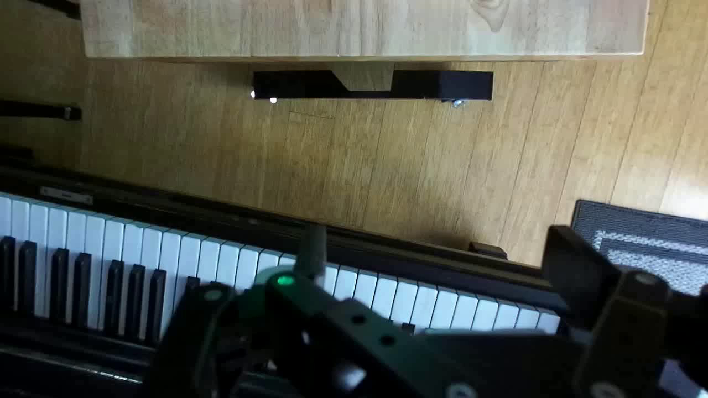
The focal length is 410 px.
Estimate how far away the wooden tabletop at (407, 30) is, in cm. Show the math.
Physical size ≈ 60.8 cm
Endpoints: (83, 30), (646, 30)
Size in the image = 646 − 83 = 563 px
Depth = focal length × physical size / size in the image = 410 × 60.8 / 563 = 44.3 cm
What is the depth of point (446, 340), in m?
0.096
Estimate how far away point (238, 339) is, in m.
0.108
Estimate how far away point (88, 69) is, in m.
1.263
